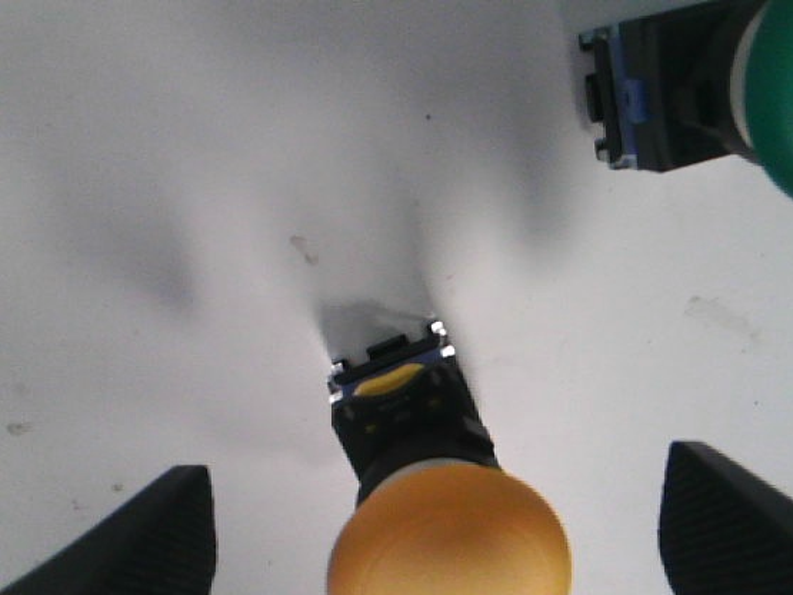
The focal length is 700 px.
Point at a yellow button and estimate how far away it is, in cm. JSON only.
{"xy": [450, 564], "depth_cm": 10.5}
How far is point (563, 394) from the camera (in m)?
0.188
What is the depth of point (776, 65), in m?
0.094
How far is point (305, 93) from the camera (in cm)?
15.8
